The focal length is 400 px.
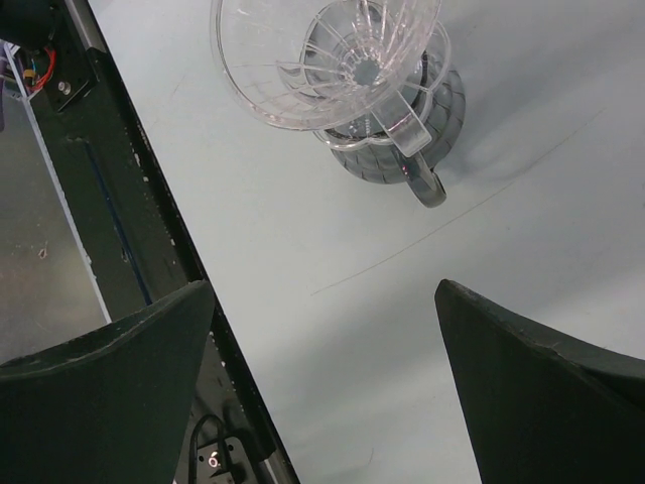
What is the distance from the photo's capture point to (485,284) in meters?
0.30

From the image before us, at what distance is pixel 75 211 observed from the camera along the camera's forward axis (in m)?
0.46

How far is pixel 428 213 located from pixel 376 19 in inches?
6.06

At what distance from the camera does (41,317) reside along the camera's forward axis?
49.1cm

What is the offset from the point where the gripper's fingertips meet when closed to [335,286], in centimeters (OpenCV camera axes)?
(0.8, 2.1, 20.0)

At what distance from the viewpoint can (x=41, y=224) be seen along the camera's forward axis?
1.594 feet

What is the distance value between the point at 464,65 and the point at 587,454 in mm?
303

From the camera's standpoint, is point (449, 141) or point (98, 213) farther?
point (98, 213)

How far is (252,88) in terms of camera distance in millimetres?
188

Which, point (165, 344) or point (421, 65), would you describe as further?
point (421, 65)

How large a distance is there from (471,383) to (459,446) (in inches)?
9.52

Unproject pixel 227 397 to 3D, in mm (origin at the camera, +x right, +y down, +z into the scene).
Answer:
(-99, 152, 390)

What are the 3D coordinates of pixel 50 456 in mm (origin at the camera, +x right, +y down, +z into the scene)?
(-46, 36, 66)

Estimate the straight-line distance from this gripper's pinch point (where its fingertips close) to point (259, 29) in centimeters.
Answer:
13.9

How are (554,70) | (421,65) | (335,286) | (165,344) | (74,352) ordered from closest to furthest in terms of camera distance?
(74,352) → (165,344) → (421,65) → (554,70) → (335,286)

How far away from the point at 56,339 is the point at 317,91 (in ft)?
1.55

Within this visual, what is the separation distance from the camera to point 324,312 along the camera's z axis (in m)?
0.35

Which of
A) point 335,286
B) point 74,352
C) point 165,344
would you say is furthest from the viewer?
point 335,286

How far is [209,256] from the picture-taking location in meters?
0.40

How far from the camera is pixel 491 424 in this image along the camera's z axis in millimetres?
102

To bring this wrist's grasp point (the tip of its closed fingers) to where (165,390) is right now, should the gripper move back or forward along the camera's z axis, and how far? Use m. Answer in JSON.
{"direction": "back", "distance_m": 0.043}

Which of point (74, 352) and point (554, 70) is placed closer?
point (74, 352)

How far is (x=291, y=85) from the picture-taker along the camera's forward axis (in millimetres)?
202

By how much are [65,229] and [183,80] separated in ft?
0.77

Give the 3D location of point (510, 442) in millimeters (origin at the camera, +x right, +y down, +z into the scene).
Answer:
(43, 46, 91)

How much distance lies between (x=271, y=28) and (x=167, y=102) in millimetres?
253

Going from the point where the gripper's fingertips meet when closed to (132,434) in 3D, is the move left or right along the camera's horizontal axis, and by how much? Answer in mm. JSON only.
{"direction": "left", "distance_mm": 43}
